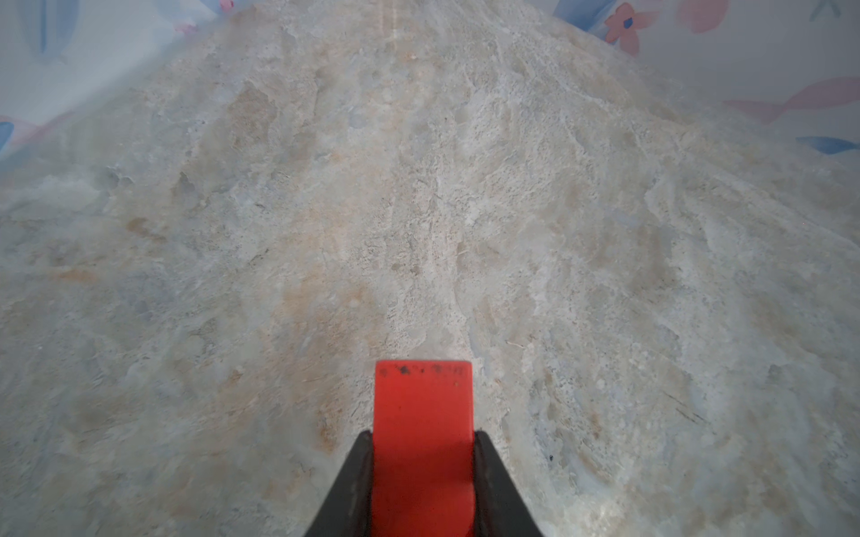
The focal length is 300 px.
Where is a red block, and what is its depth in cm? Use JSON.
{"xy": [422, 502], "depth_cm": 8.4}
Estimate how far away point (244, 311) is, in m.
0.184
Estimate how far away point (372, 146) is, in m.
0.230
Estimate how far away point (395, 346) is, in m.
0.182
